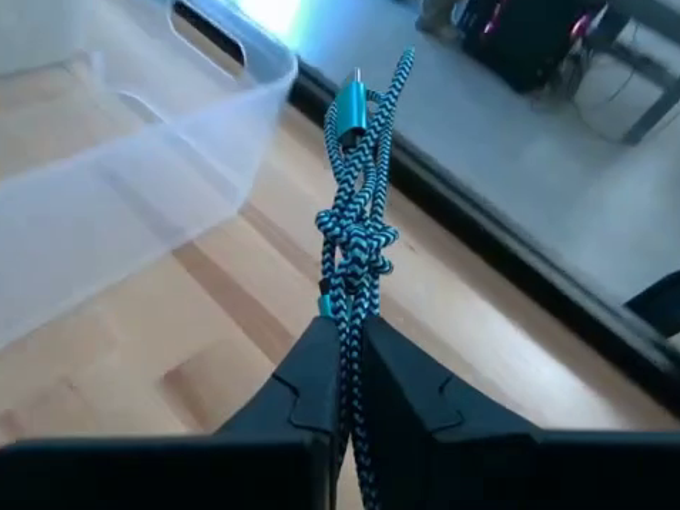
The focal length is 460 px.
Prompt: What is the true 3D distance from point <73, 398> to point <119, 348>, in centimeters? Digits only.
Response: 2.4

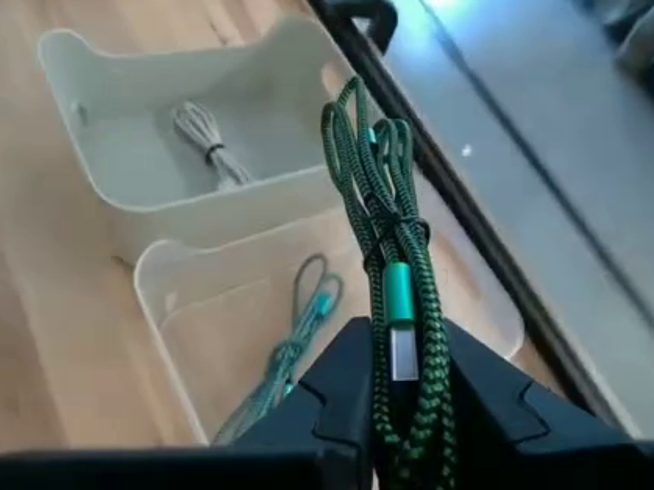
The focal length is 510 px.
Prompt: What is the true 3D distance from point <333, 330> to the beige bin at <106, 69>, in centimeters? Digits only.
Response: 23.3

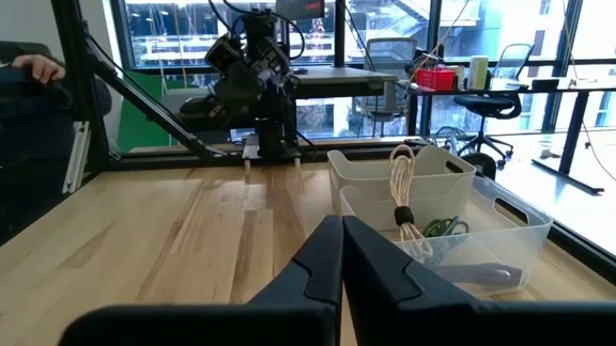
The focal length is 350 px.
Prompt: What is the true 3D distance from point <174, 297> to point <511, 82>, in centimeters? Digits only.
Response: 269.9

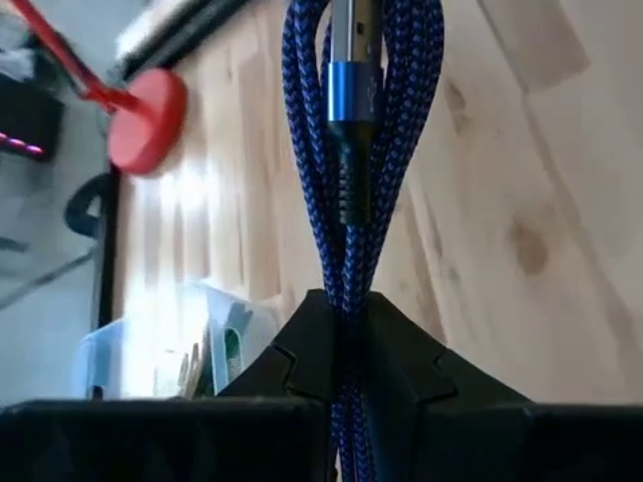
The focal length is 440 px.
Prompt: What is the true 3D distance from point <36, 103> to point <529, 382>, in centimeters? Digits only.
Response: 427.6

